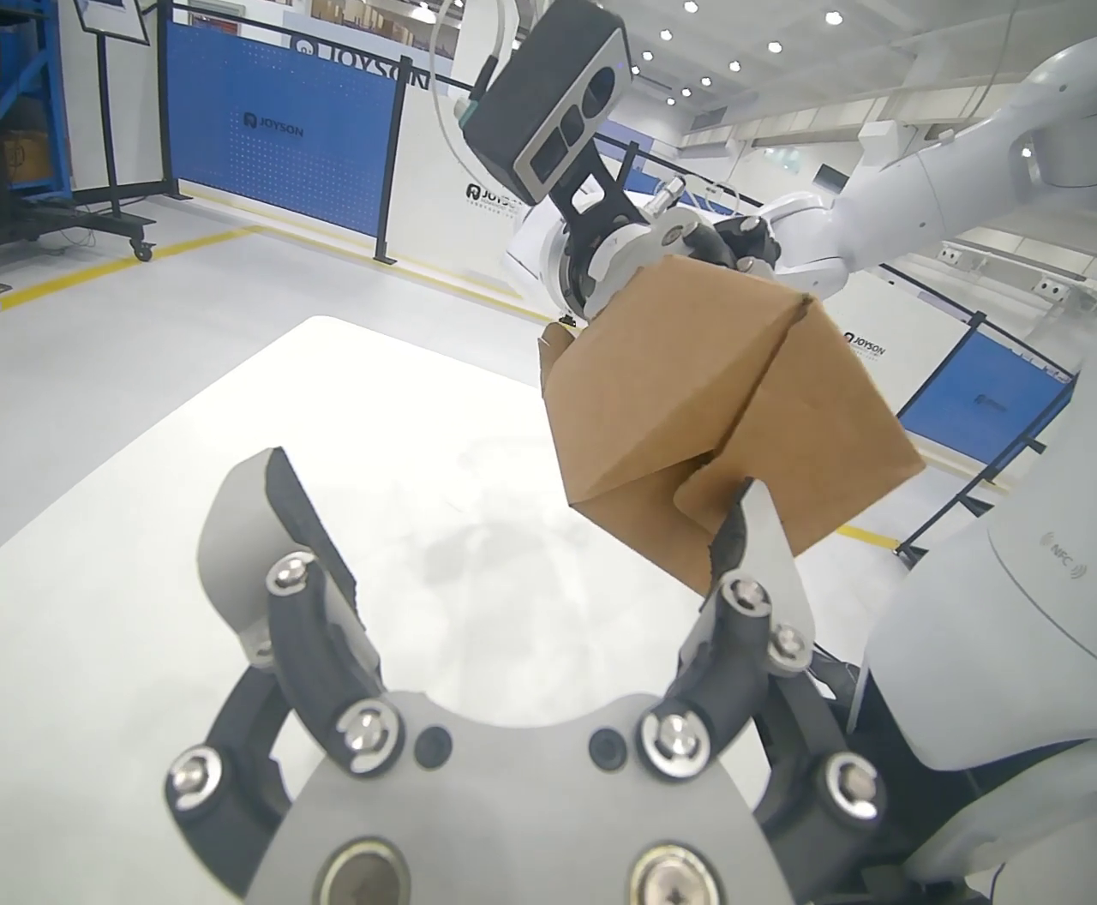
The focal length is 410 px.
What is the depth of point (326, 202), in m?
2.75
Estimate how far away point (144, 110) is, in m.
2.30
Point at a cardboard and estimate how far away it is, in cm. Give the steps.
Pixel: (710, 378)
Edges: (571, 504), (840, 333)
Size in the image = √((840 − 571)² + (504 − 333)²) = 319 px
Actual size ≈ 8.0 cm
Depth = focal length × actual size / size in the image = 410 × 8.0 / 319 = 10.3 cm
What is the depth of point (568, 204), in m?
0.22
